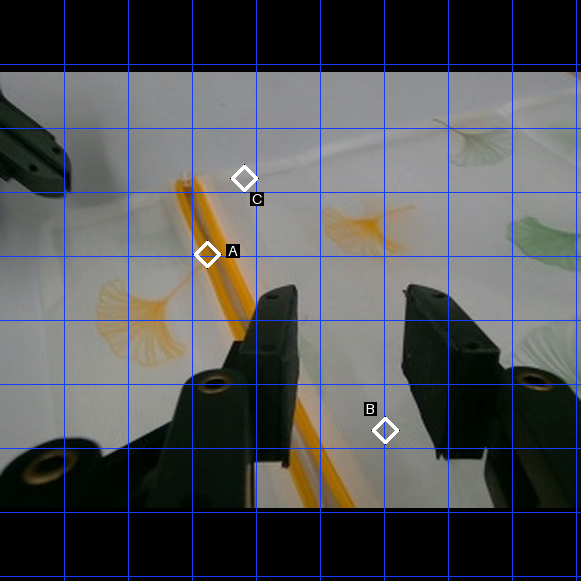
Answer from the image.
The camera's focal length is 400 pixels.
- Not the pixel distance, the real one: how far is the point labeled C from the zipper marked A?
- 6.5 cm
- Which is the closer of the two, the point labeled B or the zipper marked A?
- the point labeled B
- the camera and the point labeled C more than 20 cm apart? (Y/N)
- Y
